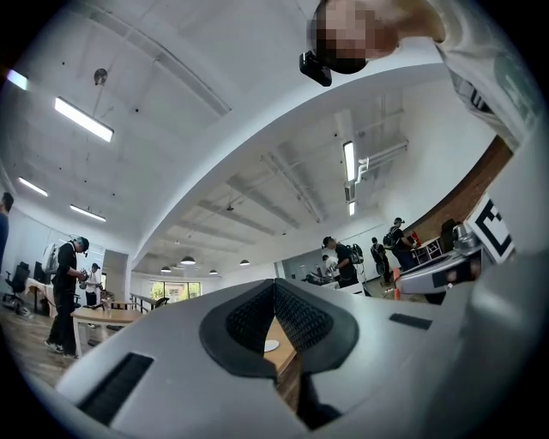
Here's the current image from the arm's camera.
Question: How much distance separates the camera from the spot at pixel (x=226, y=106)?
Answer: Its depth is about 158.4 centimetres.

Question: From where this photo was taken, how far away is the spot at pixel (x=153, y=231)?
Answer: The spot at pixel (x=153, y=231) sits about 188.2 centimetres away.

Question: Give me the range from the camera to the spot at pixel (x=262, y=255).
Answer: Approximately 716.7 centimetres.

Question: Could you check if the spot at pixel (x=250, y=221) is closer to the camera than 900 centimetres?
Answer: Yes.

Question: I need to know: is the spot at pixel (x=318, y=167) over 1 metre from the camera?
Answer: Yes.

